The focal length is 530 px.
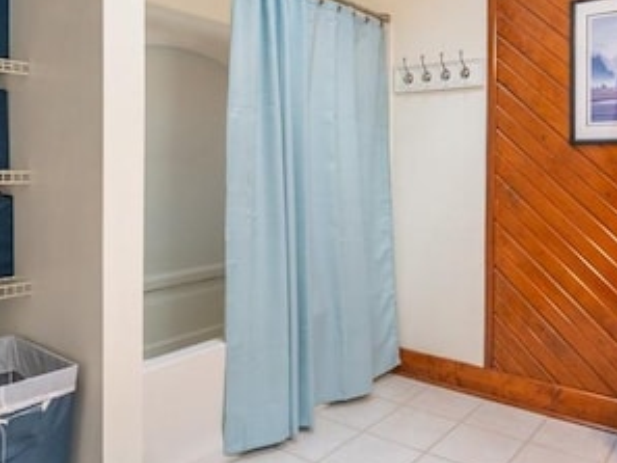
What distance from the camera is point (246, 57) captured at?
210cm

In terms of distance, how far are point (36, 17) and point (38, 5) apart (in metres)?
0.04

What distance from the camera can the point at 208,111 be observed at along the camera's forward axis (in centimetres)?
339

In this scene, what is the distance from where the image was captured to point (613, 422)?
221 cm

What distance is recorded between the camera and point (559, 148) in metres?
2.26

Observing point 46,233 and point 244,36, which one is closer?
point 46,233

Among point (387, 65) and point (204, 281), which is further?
point (204, 281)

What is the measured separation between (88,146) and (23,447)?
819 millimetres

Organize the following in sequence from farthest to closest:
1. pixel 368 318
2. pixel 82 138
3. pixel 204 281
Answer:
1. pixel 204 281
2. pixel 368 318
3. pixel 82 138

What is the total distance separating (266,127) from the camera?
2203 millimetres

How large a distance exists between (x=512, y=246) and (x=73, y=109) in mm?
1899

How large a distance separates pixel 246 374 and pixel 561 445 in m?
1.32

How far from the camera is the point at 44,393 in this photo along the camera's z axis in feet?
5.26

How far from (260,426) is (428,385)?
1005 millimetres

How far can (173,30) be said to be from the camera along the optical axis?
9.35ft

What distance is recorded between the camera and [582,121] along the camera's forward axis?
2171 mm

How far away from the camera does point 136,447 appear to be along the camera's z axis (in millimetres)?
1763

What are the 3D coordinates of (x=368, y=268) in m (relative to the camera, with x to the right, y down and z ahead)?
(0.33, 0.18, 2.72)

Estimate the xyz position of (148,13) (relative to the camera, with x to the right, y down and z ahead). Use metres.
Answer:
(-0.75, -1.06, 2.61)

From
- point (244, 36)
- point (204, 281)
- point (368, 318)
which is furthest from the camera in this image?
point (204, 281)

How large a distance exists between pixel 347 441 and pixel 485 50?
1.88 meters

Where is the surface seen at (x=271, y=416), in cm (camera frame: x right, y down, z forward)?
(-13, 72, 223)

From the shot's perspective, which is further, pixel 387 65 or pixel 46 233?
pixel 387 65
